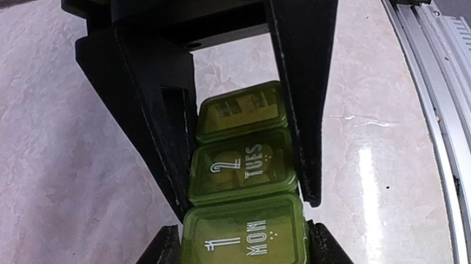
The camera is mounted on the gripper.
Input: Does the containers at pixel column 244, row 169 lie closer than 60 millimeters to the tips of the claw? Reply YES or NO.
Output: YES
